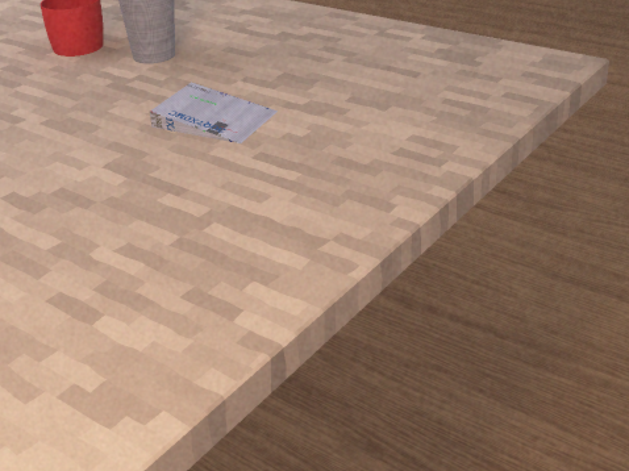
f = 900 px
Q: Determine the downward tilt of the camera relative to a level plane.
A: Around 33°.
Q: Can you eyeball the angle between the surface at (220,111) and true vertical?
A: Around 80°.
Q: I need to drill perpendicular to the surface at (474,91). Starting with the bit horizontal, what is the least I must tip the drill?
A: Around 90°.
